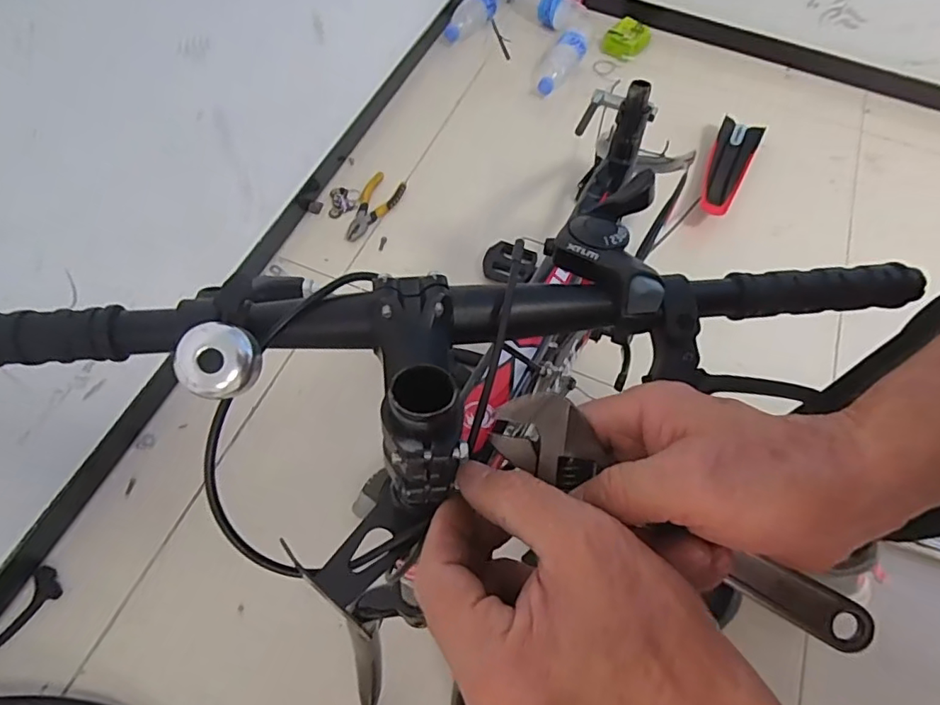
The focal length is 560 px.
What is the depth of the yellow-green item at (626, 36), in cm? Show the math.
Edges: (607, 30), (646, 48)
True size parallel to the image plane ≈ 9.7 cm
Size in the image = √((646 - 607)² + (48 - 30)²) = 43 px
Depth = focal length × true size / size in the image = 560 × 9.7 / 43 = 126.3 cm
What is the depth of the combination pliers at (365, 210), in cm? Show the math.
Edges: (399, 183), (355, 241)
True size parallel to the image plane ≈ 12.9 cm
Size in the image = √((399 - 355)² + (241 - 183)²) = 73 px
Depth = focal length × true size / size in the image = 560 × 12.9 / 73 = 99.0 cm
